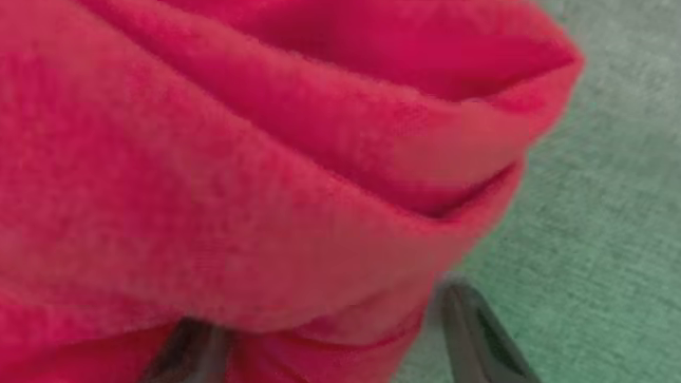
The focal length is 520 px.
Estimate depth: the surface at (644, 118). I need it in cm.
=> Approx. 8.3 cm
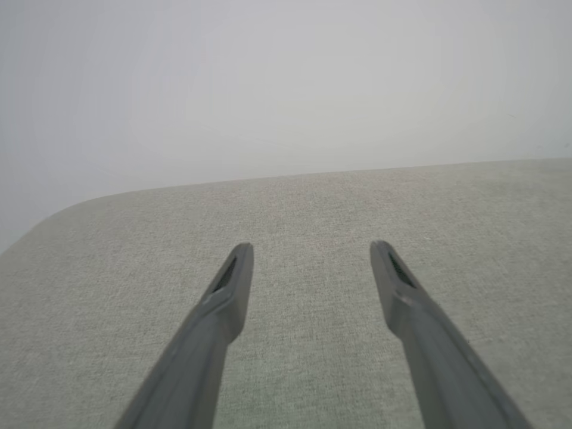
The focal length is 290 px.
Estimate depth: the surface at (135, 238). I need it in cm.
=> Approx. 31.5 cm
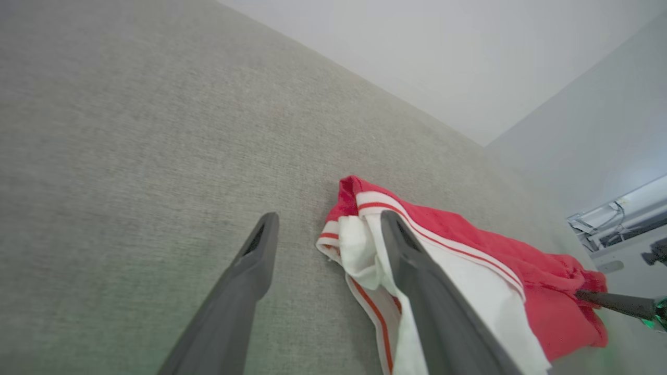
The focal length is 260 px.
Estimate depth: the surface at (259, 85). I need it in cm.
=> Approx. 23.5 cm
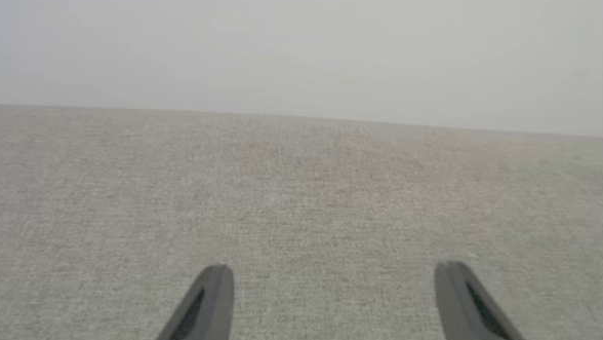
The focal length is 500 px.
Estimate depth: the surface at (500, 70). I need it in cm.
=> Approx. 52.5 cm
